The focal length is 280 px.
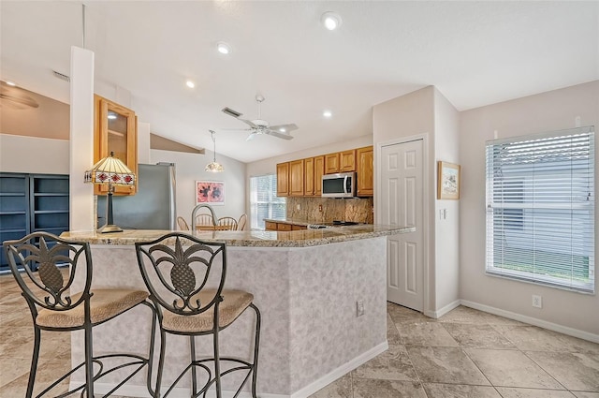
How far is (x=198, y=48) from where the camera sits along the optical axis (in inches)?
116

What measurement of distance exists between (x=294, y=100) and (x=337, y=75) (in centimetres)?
90

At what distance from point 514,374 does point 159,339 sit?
2.57m

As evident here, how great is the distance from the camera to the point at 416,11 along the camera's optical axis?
2.05 m

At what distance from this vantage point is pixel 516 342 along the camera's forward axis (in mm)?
2549

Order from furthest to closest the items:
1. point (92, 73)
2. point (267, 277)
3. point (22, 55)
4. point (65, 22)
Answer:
point (22, 55) > point (65, 22) > point (92, 73) > point (267, 277)

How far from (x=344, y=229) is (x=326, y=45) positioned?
1.69m

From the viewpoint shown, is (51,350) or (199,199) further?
(199,199)

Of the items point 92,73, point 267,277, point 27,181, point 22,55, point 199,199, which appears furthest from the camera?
point 199,199

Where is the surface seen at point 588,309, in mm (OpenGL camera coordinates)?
(2671, -1022, -2576)

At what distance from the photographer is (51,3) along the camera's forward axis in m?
2.59

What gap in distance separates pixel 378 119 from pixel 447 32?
4.66ft

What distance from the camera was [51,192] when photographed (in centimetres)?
536

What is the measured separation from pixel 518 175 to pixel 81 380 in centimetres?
426

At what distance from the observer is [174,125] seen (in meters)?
5.75

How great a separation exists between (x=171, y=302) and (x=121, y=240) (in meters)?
0.52

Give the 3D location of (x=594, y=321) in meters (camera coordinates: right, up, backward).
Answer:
(2.70, -1.12, -2.54)

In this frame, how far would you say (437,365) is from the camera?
2.18 m

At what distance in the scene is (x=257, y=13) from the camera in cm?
230

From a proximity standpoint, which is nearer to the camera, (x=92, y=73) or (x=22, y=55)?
(x=92, y=73)

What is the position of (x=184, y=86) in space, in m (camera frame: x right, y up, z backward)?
(-1.61, 1.57, -3.90)

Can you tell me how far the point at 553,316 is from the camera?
2.78 metres

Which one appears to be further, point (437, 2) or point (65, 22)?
point (65, 22)
